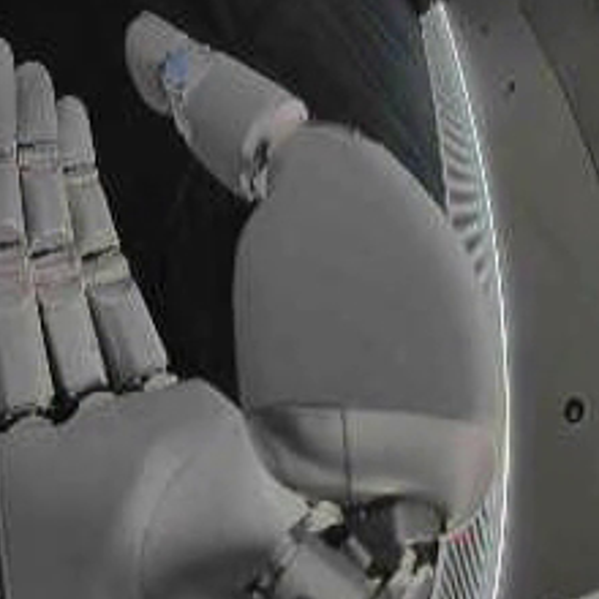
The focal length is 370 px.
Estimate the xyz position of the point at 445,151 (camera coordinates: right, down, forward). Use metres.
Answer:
(0.922, -0.660, 2.139)

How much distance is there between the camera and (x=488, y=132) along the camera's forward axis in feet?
6.321

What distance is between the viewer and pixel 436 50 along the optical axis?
8.053 ft

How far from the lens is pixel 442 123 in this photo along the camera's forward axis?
87.43 inches

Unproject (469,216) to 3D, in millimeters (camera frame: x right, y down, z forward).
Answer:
(910, -296, 1878)

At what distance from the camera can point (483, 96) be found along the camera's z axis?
201.9cm

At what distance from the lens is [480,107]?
2017 millimetres

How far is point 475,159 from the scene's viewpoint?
195.0cm

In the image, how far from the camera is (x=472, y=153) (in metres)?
1.977

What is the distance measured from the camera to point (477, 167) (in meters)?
1.923

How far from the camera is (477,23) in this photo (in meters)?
2.202
